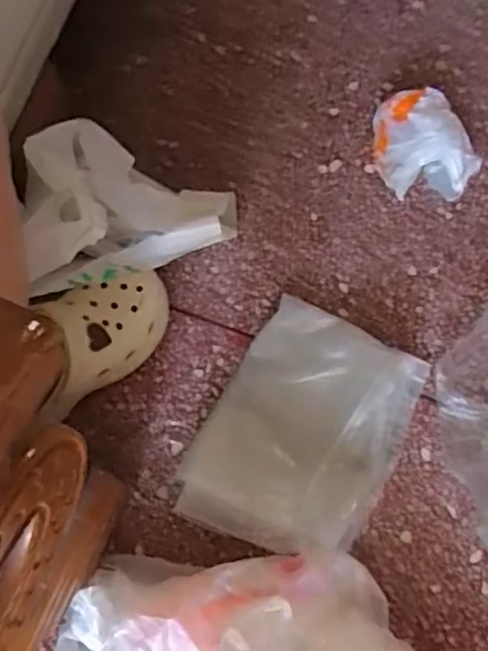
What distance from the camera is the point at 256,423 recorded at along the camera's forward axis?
0.720 meters

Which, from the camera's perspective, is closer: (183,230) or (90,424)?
(183,230)

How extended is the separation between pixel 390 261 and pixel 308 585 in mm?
413

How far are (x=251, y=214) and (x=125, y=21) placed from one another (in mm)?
320

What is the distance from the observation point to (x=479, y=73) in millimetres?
926

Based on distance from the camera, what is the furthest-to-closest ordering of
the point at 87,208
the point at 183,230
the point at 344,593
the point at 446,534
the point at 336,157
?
the point at 336,157, the point at 446,534, the point at 344,593, the point at 183,230, the point at 87,208

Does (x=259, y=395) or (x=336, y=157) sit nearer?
(x=259, y=395)

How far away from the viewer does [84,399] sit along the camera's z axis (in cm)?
76.9

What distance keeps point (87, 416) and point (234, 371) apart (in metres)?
0.183

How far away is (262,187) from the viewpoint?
86.7cm

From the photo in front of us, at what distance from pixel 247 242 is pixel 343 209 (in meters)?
0.129

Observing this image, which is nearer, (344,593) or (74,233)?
(74,233)

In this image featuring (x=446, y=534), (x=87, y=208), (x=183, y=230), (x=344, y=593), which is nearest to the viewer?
(x=87, y=208)

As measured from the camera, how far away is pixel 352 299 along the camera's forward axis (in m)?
0.817

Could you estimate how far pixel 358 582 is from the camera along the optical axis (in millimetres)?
656

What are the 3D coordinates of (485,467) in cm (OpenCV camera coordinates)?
(27.6, 16.4, 74.3)

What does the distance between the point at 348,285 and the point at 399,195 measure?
0.136 meters

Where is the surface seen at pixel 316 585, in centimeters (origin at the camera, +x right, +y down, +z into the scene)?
(7.1, 25.5, 61.5)

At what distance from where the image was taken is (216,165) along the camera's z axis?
2.858 ft

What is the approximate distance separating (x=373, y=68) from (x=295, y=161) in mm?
170

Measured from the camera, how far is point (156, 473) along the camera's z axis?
2.416ft

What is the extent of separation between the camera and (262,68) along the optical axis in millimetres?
925

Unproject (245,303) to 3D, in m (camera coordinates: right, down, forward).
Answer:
(0.001, -0.024, 0.812)
